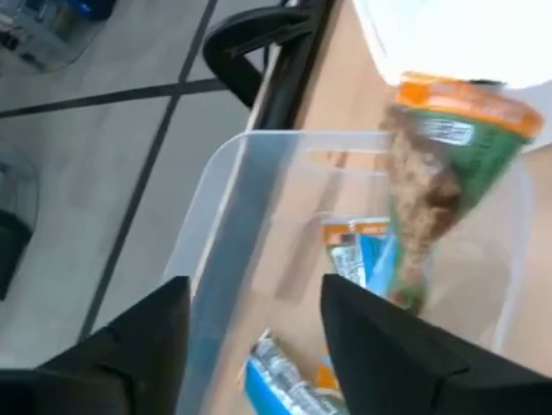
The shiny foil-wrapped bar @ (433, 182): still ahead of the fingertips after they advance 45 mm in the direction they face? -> nope
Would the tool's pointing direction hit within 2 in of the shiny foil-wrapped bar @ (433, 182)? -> nope
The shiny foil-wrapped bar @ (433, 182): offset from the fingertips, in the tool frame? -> 57 mm right, 24 mm up, 29 mm forward
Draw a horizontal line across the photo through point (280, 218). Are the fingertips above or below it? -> below
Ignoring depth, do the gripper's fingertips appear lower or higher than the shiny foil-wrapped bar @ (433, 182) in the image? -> lower
